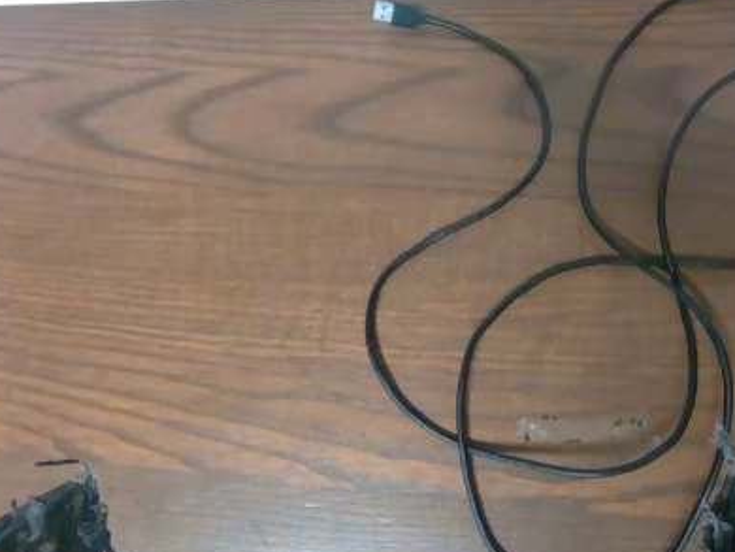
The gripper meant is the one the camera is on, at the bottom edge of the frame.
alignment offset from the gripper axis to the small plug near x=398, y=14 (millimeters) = 3 right; 85 up
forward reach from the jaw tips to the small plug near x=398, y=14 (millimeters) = 401
